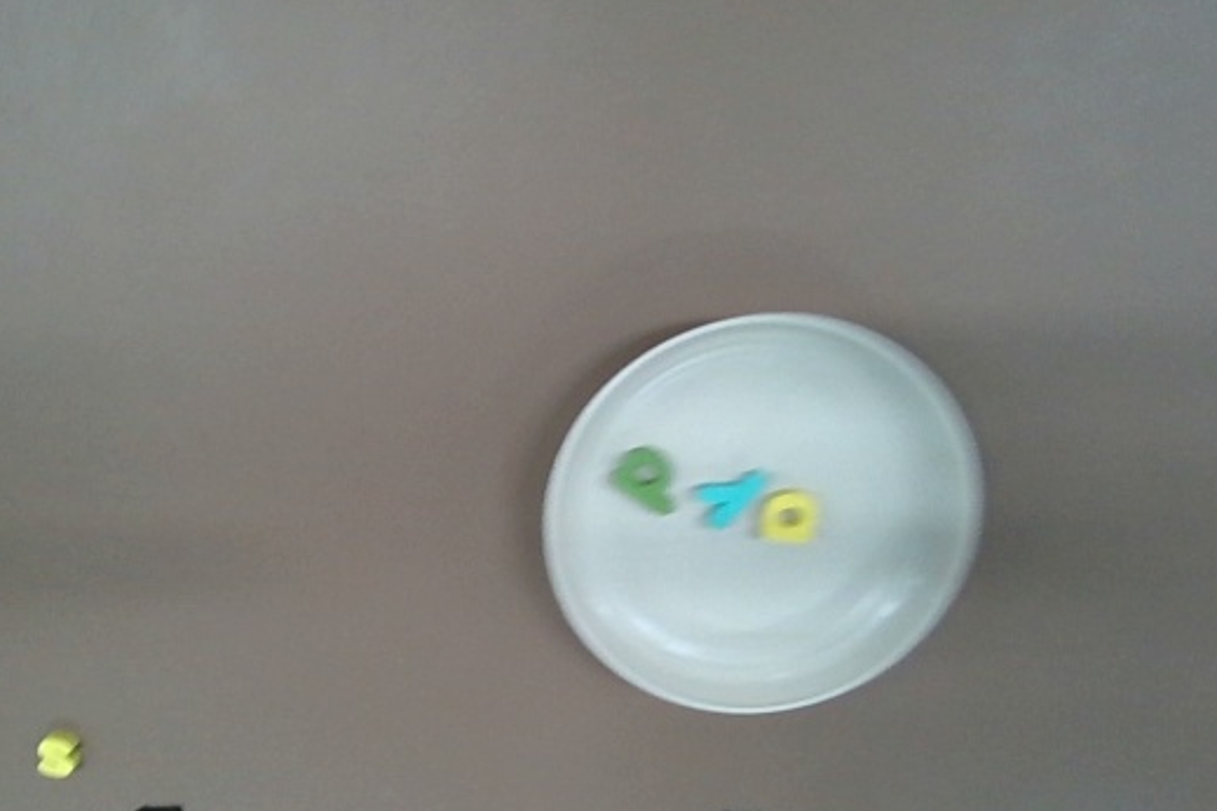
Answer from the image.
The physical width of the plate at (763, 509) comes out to 0.199 m.
